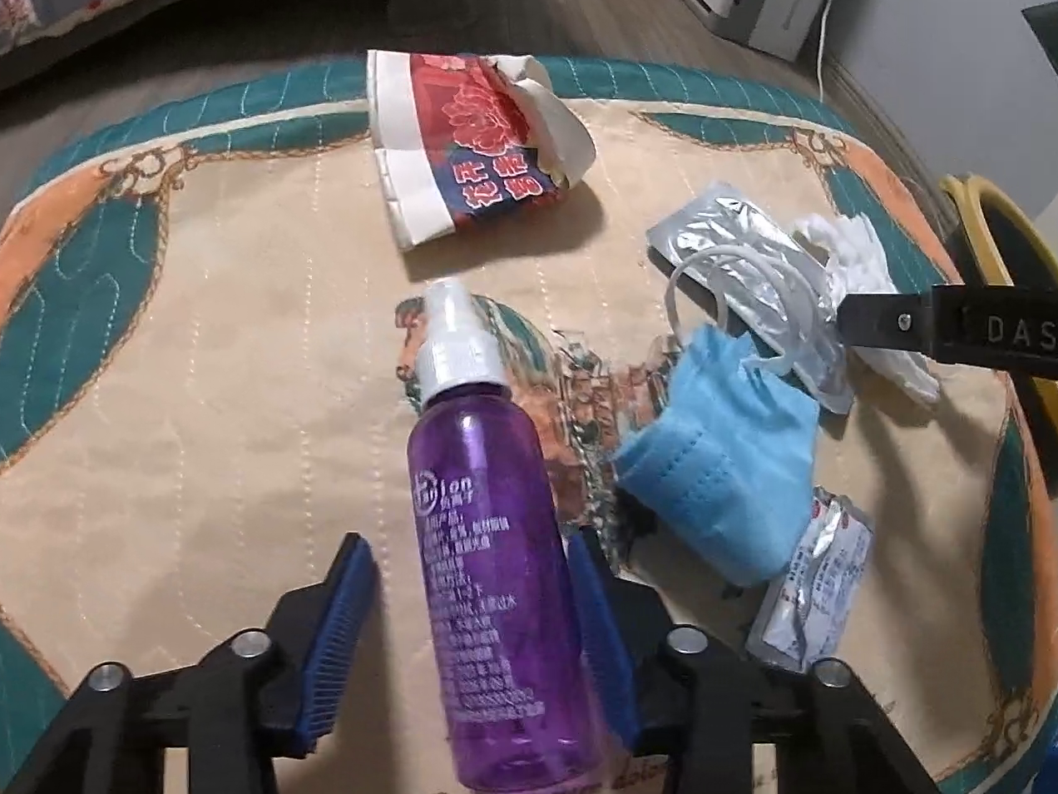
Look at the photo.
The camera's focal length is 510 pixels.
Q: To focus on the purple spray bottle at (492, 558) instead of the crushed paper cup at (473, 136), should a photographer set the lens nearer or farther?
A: Nearer
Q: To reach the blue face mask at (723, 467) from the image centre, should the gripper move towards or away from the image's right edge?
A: Towards
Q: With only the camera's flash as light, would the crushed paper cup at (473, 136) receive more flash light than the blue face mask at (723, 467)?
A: No
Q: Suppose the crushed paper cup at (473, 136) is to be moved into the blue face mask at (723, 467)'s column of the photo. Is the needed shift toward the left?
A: No
